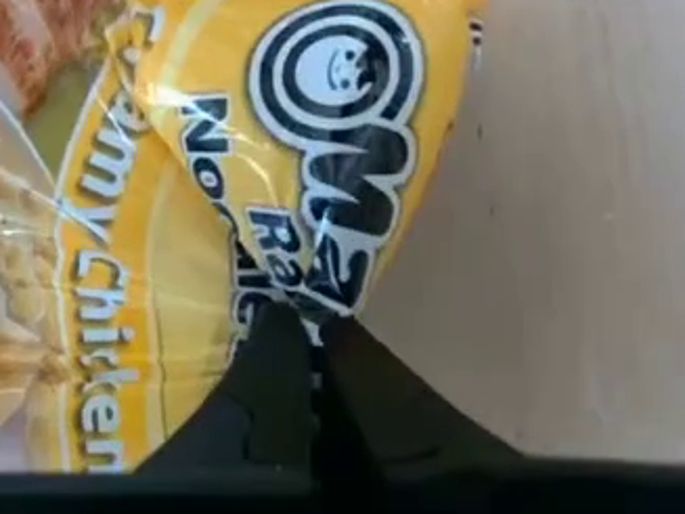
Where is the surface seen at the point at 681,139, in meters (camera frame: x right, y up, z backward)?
(0.048, 0.017, -0.105)

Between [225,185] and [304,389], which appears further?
[225,185]

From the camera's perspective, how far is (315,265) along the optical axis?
10.3 cm

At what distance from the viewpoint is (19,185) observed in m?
0.113

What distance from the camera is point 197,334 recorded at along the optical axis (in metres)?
0.113

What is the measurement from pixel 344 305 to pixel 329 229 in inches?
0.46

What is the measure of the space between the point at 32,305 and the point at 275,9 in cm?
6.6

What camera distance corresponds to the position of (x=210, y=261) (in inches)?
4.40

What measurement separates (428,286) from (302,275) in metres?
0.026

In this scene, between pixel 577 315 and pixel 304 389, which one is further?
pixel 577 315

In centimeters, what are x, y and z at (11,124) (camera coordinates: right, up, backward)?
(-5.9, 2.4, -11.2)

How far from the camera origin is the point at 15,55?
111 millimetres

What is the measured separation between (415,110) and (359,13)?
0.67 inches

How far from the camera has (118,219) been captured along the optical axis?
11.2 centimetres

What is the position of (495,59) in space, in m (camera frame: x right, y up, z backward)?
(0.024, 0.032, -0.113)

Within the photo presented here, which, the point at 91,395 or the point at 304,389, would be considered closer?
the point at 304,389

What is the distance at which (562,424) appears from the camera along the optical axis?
0.370ft

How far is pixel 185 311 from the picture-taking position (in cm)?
11.2

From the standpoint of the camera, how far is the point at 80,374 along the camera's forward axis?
113 mm

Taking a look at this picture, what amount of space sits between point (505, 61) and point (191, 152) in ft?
0.171

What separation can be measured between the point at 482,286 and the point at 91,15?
3.17 inches
